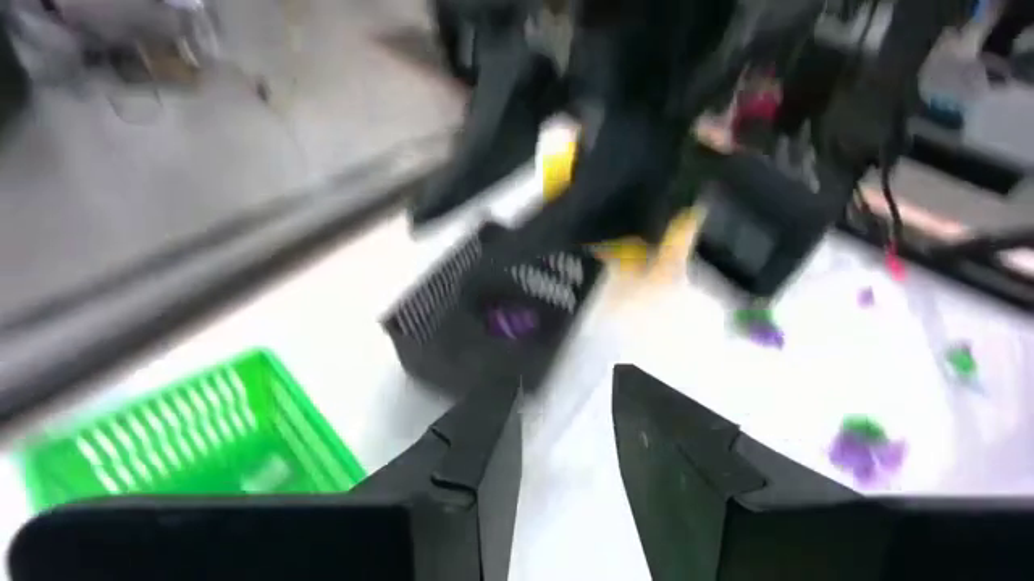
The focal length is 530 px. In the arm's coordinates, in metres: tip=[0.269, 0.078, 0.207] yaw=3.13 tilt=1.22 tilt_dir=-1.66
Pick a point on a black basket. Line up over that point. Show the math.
Black basket: at (543, 283)
Going straight down, the gripper lands: below the image
Gap right in the image ≈ 0.045 m
Gap up in the image ≈ 0.270 m
Image right, in the arm's axes = (cos(yaw), sin(yaw)) = (cos(3.13), sin(3.13)) = (-1.000, 0.012)
Image up, in the arm's axes = (-sin(yaw), cos(yaw)) = (-0.012, -1.000)
Move = gap right × image right + gap up × image up = 0.045 × (-1.000, 0.012) + 0.270 × (-0.012, -1.000) = (-0.048, -0.269) m
New position = tip + move = (0.269, 0.078) + (-0.048, -0.269) = (0.221, -0.191) m
Length of the move = √((-0.048)² + (-0.269)²) = 0.273 m
Already lined up (within 0.02 m)? 0.273 ≥ 0.02, so no
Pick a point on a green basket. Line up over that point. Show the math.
Green basket: at (228, 434)
Going straight down, the gripper lands: below the image
Gap right in the image ≈ -0.143 m
Gap up in the image ≈ 0.105 m
Image right, in the arm's axes = (cos(yaw), sin(yaw)) = (cos(3.13), sin(3.13)) = (-1.000, 0.012)
Image up, in the arm's axes = (-sin(yaw), cos(yaw)) = (-0.012, -1.000)
Move = gap right × image right + gap up × image up = -0.143 × (-1.000, 0.012) + 0.105 × (-0.012, -1.000) = (0.142, -0.107) m
New position = tip + move = (0.269, 0.078) + (0.142, -0.107) = (0.411, -0.029) m
Length of the move = √(0.142² + (-0.107)²) = 0.178 m
Already lined up (within 0.02 m)? 0.178 ≥ 0.02, so no
